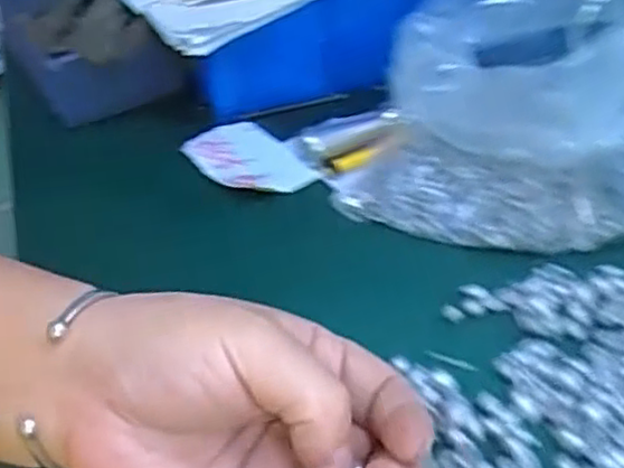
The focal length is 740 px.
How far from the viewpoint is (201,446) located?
0.234 meters

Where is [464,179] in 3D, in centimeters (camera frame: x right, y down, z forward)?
(7.9, -2.9, 39.4)

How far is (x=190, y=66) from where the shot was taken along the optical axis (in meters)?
0.474

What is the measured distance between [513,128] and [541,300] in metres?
0.080

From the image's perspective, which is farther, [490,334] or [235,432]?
[490,334]

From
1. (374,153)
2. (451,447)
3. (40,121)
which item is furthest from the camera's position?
(40,121)

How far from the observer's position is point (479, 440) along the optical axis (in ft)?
0.988

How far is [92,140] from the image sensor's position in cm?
49.3

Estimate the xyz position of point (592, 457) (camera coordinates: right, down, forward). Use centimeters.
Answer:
(10.3, 8.2, 29.4)

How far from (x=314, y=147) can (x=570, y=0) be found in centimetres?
16.3

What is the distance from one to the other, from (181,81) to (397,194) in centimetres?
17.8

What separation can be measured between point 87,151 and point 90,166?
0.015 metres

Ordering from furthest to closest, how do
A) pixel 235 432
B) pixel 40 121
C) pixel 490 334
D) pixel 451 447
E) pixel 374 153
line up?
1. pixel 40 121
2. pixel 374 153
3. pixel 490 334
4. pixel 451 447
5. pixel 235 432

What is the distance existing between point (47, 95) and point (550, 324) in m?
0.333

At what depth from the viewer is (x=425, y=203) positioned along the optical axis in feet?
1.281

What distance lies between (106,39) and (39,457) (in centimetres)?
28.5

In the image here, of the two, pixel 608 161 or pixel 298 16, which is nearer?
pixel 608 161

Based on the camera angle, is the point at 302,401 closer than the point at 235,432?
Yes

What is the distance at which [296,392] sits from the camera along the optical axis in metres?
0.217

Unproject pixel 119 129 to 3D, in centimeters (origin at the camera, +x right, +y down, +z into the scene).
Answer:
(-13.2, -7.1, 49.2)

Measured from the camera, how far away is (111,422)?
0.733 ft

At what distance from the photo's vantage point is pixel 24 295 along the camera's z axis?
0.255m

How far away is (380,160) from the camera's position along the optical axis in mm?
428
